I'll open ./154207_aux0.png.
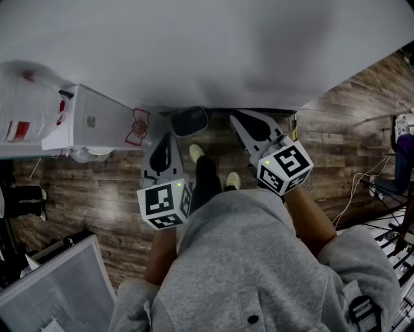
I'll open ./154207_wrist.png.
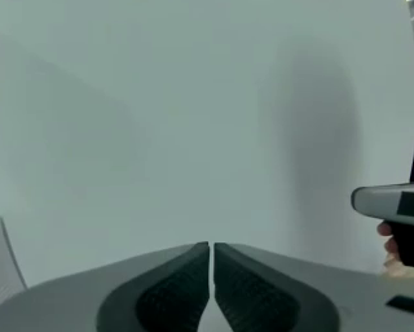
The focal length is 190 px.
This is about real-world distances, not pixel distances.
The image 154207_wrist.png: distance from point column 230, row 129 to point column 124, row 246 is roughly 34.6 cm
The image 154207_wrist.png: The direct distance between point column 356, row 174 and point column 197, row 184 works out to 41.8 cm.
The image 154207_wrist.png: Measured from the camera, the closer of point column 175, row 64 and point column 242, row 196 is point column 175, row 64.
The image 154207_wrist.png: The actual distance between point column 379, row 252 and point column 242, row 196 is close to 61.2 cm.
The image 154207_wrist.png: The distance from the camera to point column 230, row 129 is 37.7 cm.
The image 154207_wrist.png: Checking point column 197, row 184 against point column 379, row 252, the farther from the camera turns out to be point column 379, row 252.
